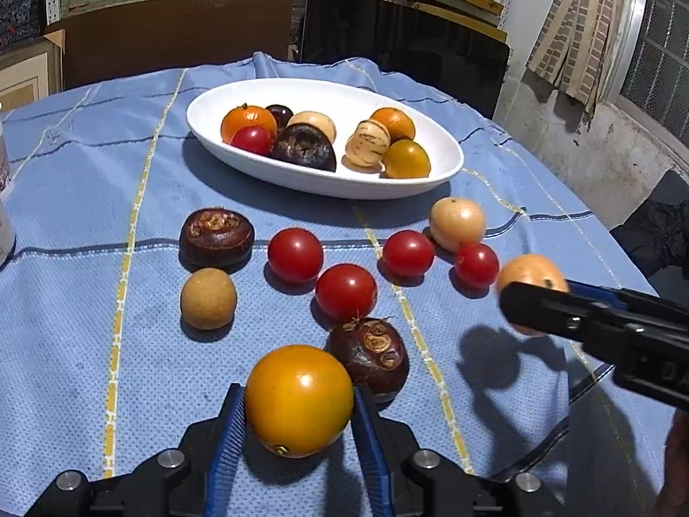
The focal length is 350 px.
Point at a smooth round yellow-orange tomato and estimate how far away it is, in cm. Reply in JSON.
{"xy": [297, 396], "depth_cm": 10.4}
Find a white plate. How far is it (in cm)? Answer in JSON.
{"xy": [347, 104], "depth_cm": 36.2}
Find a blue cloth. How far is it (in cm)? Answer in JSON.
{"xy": [7, 366], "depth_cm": 13.5}
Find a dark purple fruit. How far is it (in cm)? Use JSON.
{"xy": [303, 145], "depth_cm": 21.9}
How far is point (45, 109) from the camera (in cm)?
36.8
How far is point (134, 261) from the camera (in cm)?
19.0
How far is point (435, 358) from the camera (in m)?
0.174
